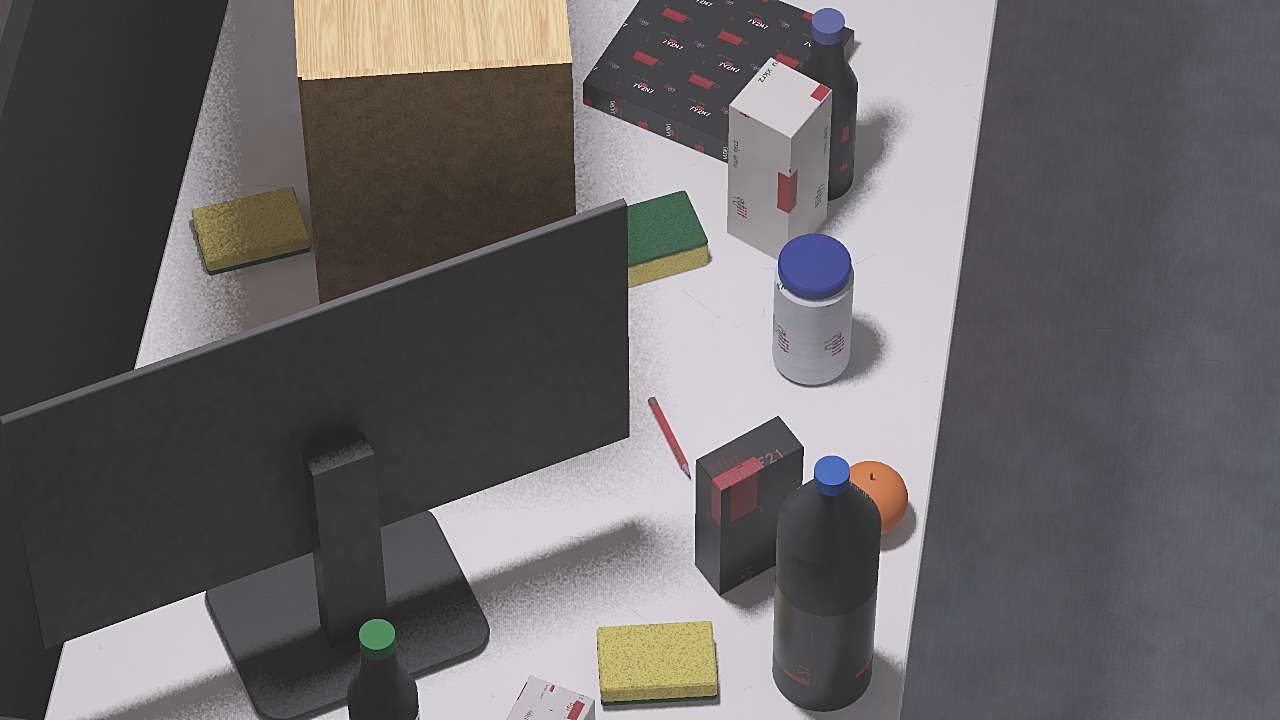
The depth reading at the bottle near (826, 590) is 4.10 meters.
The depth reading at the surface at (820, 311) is 4.37 meters.
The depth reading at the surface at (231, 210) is 4.55 meters.
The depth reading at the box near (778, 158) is 4.42 meters.
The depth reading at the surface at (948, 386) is 5.37 meters.
